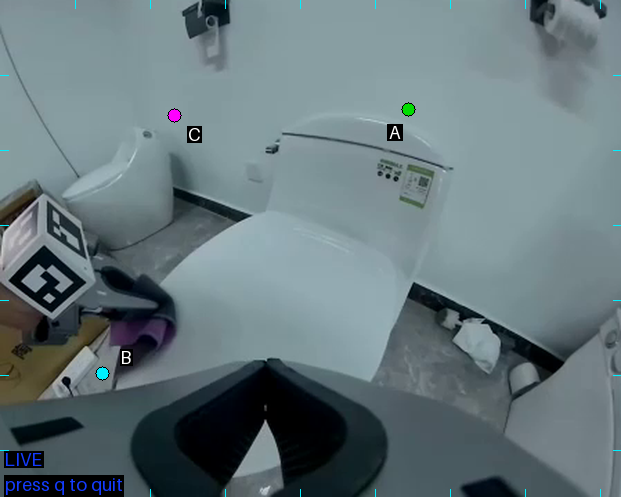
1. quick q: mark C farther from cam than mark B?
yes
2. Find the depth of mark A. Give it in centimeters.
52.8
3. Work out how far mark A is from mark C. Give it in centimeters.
119.8
